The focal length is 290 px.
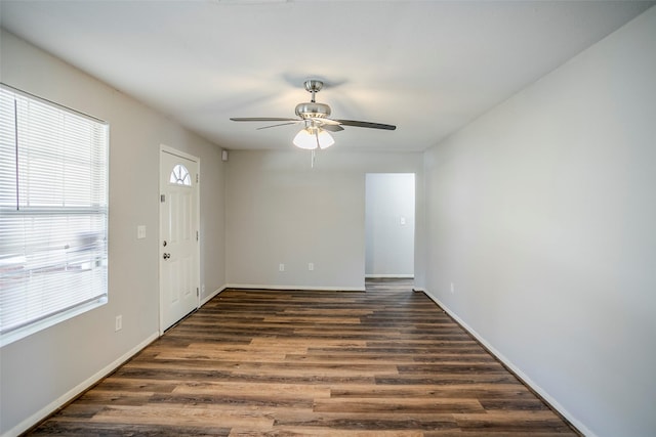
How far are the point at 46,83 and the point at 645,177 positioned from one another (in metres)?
3.61

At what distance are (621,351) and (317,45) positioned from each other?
248 centimetres

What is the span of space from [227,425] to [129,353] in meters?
1.43

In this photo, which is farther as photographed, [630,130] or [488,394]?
[488,394]

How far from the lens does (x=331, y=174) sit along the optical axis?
501 centimetres

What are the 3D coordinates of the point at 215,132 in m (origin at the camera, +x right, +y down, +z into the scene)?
(-1.49, -1.15, 3.84)

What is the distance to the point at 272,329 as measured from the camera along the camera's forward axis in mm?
3396

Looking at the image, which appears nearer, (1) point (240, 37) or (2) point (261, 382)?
(1) point (240, 37)

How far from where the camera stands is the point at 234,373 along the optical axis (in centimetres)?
247

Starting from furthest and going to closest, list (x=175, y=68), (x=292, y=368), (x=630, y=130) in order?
(x=292, y=368)
(x=175, y=68)
(x=630, y=130)

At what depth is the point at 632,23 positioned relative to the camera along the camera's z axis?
5.11 ft

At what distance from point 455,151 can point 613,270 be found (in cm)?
241

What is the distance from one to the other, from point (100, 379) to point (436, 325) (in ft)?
11.0

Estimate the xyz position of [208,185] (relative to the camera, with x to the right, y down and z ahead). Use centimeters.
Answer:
(-181, -50, 437)

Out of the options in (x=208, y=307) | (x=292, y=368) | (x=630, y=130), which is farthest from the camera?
(x=208, y=307)

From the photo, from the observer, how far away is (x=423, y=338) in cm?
316

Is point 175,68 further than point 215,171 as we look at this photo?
No

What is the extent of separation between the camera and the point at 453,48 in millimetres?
1803

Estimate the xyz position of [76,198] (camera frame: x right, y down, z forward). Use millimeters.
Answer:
(-1886, -154, 2164)

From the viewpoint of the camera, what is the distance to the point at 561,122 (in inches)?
79.9

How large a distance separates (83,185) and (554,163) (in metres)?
3.52

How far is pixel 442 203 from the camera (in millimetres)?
4199

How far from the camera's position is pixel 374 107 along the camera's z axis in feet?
9.34
